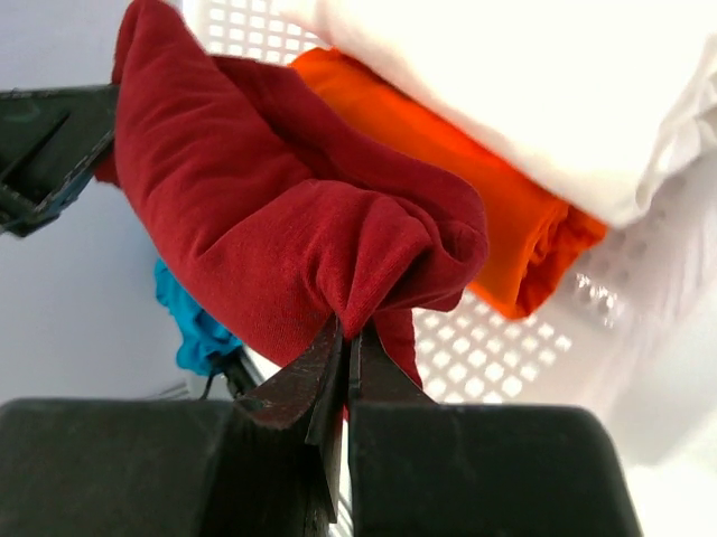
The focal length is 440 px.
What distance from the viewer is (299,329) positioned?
0.149 m

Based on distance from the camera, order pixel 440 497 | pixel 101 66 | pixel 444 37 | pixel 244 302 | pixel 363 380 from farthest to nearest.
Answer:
pixel 101 66 → pixel 444 37 → pixel 244 302 → pixel 363 380 → pixel 440 497

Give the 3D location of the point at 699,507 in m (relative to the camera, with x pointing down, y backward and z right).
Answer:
(0.113, -0.205, 0.156)

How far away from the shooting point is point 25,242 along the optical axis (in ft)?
1.856

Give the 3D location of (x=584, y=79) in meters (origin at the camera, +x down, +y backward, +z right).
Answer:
(-0.062, -0.146, 0.073)

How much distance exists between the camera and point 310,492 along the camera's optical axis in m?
0.063

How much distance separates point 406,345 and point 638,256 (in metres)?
0.130

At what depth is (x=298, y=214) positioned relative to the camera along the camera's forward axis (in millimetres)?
157

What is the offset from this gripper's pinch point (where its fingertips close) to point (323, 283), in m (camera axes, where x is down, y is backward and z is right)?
(-0.013, 0.012, -0.008)

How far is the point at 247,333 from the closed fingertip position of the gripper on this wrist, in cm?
4.0

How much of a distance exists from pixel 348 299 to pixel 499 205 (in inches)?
3.83

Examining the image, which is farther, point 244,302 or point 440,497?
point 244,302

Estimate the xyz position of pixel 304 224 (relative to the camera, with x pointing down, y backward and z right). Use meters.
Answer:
(-0.015, -0.153, -0.022)

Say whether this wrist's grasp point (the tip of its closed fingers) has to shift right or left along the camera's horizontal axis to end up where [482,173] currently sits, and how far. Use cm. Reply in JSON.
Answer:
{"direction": "right", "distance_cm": 5.7}

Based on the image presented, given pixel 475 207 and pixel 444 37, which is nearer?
pixel 475 207

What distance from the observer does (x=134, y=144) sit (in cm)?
19.5

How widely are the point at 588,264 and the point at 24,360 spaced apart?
30.62 inches

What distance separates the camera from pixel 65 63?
0.490 metres

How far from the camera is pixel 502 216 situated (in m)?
0.191

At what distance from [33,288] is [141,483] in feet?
2.390

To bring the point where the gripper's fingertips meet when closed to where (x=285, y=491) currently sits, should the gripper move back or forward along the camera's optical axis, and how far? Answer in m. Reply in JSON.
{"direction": "back", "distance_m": 0.096}

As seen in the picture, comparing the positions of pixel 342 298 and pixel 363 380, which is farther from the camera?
pixel 342 298

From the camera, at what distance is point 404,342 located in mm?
147

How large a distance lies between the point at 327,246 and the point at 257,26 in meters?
0.265

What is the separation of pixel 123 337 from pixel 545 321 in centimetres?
72.4

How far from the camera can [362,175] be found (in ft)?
0.609

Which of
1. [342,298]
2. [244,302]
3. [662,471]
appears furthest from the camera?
[662,471]
